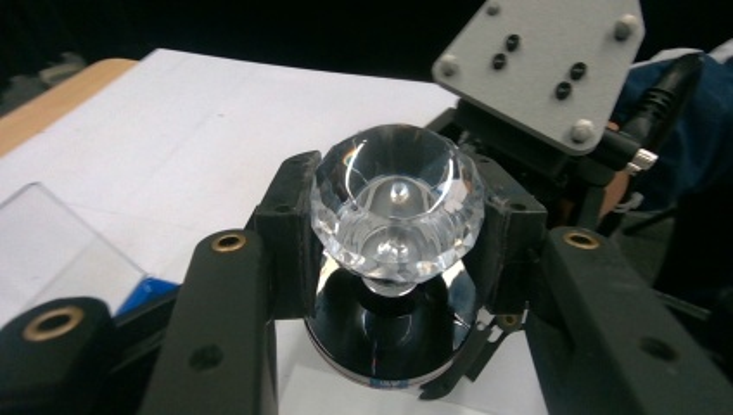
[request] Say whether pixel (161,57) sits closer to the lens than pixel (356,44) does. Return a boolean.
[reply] True
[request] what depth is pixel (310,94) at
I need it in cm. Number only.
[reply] 44.1
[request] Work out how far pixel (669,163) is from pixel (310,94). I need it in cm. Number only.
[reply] 34.7
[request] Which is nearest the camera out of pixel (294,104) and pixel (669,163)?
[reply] pixel (669,163)
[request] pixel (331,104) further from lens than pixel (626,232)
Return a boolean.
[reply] False
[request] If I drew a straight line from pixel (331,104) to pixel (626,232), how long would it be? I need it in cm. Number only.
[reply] 117.1
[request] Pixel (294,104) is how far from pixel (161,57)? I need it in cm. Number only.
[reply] 22.6
